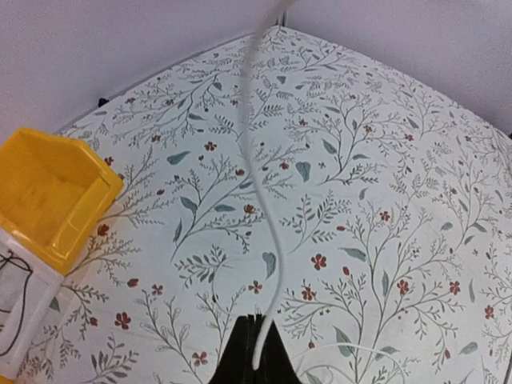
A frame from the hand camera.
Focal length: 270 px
Right now, the yellow bin at (58, 190) is 33.0 cm from the gripper tips.
